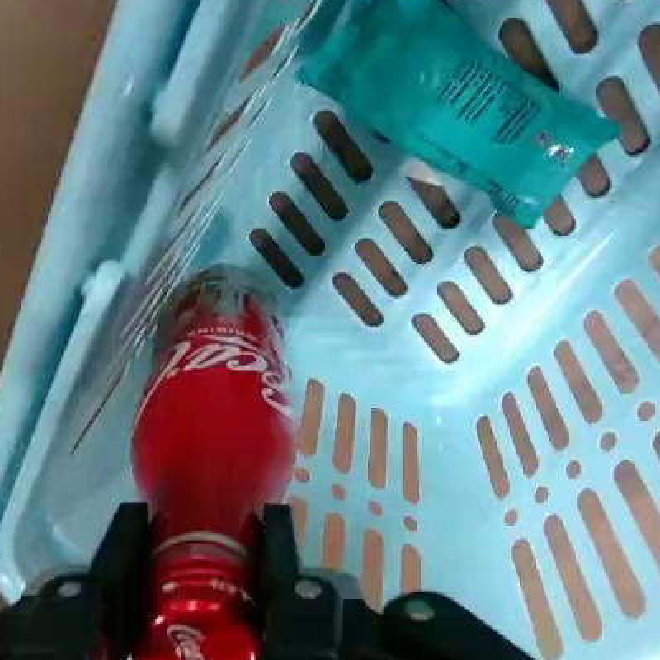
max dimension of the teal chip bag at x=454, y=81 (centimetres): 11
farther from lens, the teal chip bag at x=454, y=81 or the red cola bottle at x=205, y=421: teal chip bag
